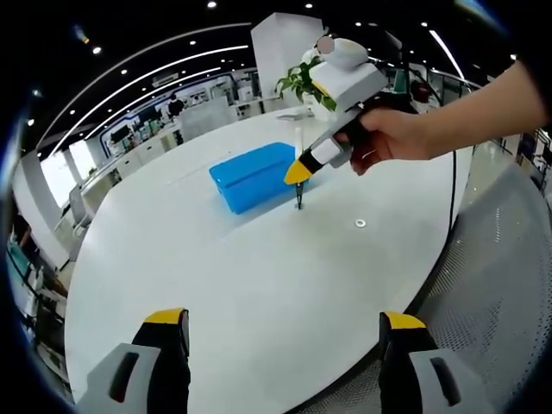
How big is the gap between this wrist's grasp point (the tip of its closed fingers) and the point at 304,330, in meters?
0.062

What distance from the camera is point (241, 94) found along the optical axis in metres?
2.561

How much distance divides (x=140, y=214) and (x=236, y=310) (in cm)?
40.1

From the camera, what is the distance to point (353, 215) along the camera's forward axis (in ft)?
0.852

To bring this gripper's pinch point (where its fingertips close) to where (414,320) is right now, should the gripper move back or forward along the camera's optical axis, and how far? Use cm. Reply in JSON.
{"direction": "back", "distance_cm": 3.8}

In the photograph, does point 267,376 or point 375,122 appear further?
point 375,122

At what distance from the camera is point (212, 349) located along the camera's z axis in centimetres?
14.6

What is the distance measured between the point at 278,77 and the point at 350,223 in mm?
3092

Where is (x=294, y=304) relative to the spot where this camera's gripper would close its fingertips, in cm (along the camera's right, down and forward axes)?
(0.5, 2.6, 6.2)

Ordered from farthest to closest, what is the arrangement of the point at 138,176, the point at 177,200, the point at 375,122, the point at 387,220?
the point at 138,176
the point at 177,200
the point at 387,220
the point at 375,122

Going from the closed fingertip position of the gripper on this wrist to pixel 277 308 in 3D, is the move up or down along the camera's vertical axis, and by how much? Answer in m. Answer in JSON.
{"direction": "down", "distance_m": 0.030}

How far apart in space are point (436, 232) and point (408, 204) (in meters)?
0.071

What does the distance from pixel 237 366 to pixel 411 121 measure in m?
0.295

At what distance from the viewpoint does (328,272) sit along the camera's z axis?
0.653 feet

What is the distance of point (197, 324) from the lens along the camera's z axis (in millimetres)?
168

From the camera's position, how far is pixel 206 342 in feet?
0.499

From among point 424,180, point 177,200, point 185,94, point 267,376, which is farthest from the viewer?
point 185,94

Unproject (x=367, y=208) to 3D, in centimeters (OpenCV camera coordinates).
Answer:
(12.8, -2.4, 26.6)

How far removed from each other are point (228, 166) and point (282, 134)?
341 millimetres

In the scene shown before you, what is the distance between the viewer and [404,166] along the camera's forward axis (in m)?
0.349

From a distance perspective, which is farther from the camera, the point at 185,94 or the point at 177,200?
the point at 185,94

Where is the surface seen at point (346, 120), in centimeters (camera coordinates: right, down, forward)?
(6.0, -10.4, 15.5)

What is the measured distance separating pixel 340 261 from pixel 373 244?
53mm

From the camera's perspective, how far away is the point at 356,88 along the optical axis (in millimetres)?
130

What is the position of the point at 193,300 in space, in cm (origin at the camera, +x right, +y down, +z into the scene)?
(-11.5, 9.5, 19.1)

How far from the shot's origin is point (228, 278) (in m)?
0.211
